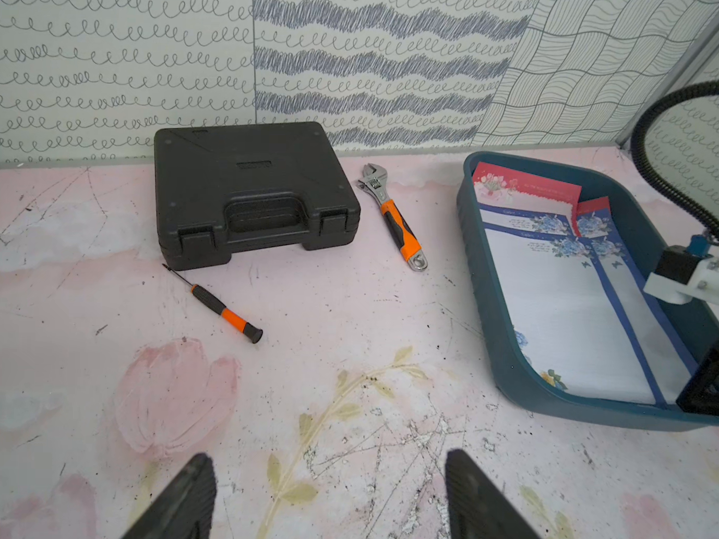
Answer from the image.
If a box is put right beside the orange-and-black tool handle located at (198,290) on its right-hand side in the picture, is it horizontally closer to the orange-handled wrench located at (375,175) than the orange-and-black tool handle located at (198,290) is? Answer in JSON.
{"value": "yes"}
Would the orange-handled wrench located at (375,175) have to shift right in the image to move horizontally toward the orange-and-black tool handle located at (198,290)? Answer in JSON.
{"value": "no"}
